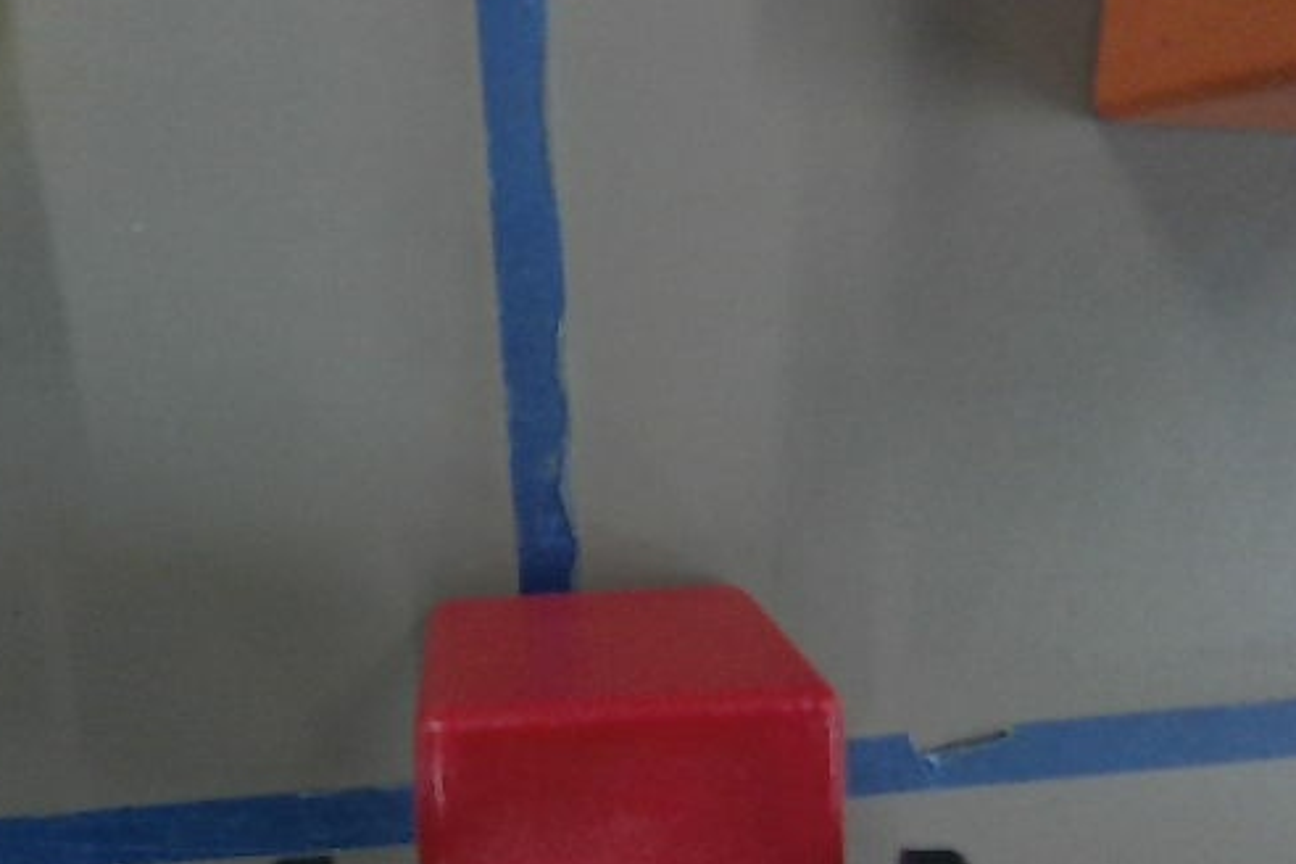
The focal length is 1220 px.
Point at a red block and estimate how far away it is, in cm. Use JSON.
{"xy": [628, 786], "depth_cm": 14.0}
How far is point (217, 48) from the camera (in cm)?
17.1
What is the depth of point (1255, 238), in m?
0.181
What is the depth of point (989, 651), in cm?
19.0
